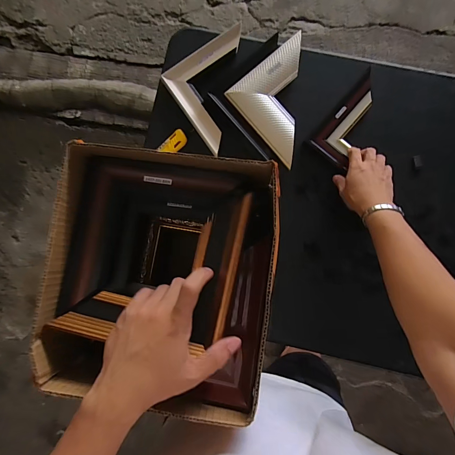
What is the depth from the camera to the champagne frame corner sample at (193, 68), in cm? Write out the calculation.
Opposite edges: (239, 23), (214, 156)
Physical size across the line of sight ~ 27.5 cm
Apparent size = sqrt((239 - 214)**2 + (156 - 23)**2) = 135 px
Focal length ~ 310 px
Distance = focal length * physical size / apparent size = 310 * 27.5 / 135 = 63.1 cm
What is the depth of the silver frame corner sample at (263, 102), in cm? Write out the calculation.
Opposite edges: (291, 37), (290, 169)
Physical size across the line of sight ~ 25.9 cm
Apparent size = sqrt((291 - 290)**2 + (169 - 37)**2) = 132 px
Distance = focal length * physical size / apparent size = 310 * 25.9 / 132 = 60.8 cm
